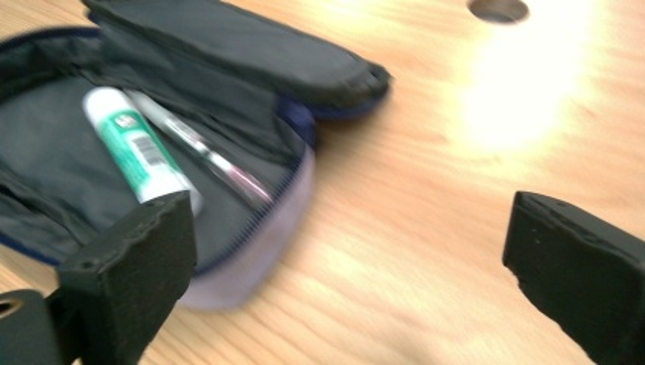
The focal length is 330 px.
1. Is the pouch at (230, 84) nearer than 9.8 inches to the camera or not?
Yes.
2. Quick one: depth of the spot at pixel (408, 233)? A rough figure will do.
About 17 centimetres from the camera.
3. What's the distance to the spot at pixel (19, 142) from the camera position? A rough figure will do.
19 centimetres, roughly.
